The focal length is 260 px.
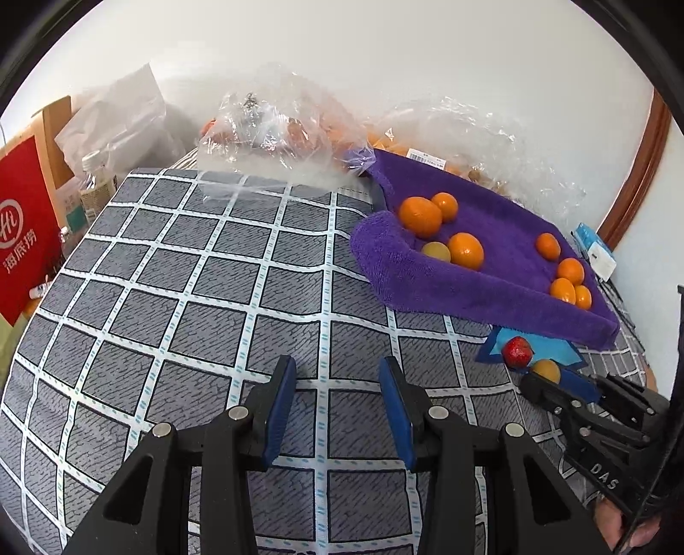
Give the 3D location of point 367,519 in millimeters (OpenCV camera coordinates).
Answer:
(12, 93, 80)

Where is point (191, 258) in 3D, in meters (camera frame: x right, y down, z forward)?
(-0.097, -0.025, 0.154)

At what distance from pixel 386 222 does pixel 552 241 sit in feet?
0.95

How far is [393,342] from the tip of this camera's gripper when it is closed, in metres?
0.04

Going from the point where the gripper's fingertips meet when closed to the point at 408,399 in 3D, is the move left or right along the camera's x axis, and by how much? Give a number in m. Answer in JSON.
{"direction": "right", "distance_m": 0.025}

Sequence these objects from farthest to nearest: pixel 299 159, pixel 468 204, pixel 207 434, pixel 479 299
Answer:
pixel 468 204
pixel 299 159
pixel 479 299
pixel 207 434

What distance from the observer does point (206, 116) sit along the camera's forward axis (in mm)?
362

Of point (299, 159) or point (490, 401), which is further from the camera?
point (299, 159)

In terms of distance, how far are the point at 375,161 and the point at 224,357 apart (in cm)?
21.6

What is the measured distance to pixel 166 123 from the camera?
0.30 meters

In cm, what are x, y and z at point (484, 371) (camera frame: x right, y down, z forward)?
(9.5, 4.9, 14.6)

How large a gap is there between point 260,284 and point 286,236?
0.165 feet

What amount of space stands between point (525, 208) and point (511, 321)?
24.9 cm

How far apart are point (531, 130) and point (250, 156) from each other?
20.24 inches

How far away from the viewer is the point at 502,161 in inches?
13.68

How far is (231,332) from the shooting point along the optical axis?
0.13 metres

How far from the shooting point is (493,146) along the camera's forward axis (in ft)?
1.13

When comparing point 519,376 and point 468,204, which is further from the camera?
point 468,204

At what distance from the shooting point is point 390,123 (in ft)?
1.06

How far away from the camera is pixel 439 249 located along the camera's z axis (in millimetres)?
180

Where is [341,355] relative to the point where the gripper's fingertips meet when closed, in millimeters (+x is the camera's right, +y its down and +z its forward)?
(2, -4, 2)

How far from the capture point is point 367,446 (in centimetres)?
10.4

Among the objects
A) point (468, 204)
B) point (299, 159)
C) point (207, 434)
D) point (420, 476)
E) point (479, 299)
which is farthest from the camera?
point (468, 204)

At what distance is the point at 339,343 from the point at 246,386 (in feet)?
0.17

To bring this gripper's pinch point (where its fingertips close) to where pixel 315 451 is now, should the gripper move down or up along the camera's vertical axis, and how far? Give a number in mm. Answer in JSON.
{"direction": "down", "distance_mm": 32}

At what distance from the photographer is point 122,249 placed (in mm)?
142
